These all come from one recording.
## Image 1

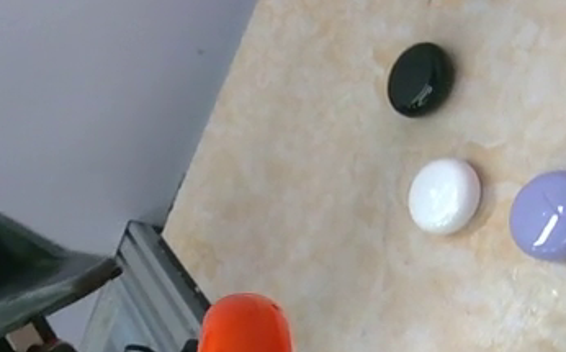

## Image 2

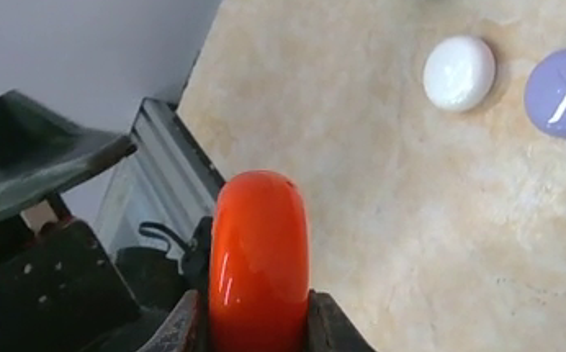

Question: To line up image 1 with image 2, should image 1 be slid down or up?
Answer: up

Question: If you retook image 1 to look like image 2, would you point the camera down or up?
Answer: down

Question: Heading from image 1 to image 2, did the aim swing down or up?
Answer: down

